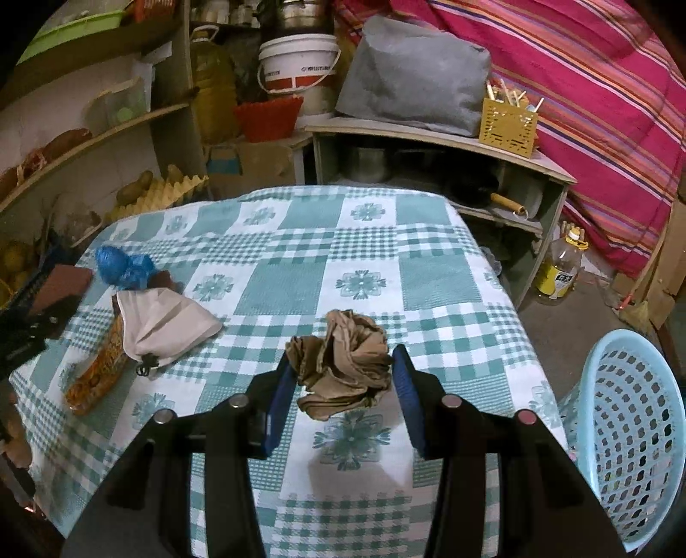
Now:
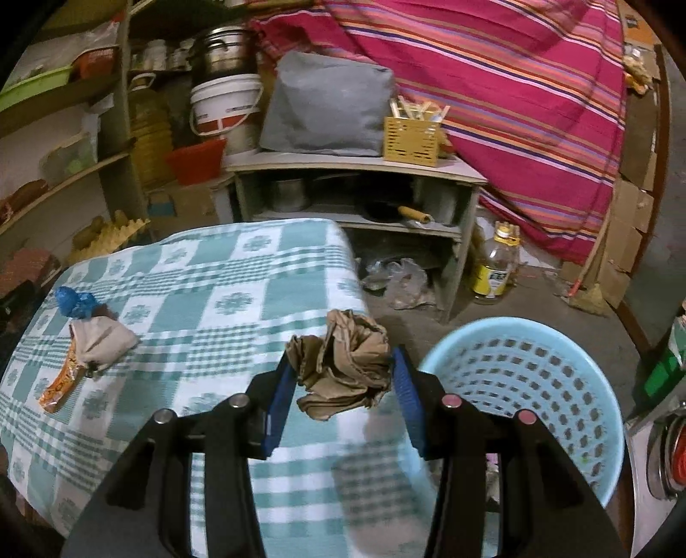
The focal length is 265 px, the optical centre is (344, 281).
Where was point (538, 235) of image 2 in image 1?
[600, 242]
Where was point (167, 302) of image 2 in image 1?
[258, 274]
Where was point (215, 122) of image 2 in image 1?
[289, 80]
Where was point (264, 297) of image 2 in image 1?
[400, 280]
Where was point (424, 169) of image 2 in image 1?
[519, 158]
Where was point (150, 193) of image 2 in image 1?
[212, 148]
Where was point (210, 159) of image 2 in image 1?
[283, 117]
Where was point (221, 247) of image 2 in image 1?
[320, 211]
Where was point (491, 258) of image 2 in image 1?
[560, 258]
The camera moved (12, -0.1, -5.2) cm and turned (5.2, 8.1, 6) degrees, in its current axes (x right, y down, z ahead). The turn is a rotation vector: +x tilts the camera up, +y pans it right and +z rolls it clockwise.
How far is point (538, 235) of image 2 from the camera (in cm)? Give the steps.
Same point in image 1: (600, 242)
Lens distortion: too large to triangulate
Depth by eye ≈ 102.2 cm
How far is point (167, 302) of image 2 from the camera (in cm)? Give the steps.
Same point in image 1: (258, 274)
Lens distortion: too large to triangulate
Depth by eye ≈ 31.1 cm
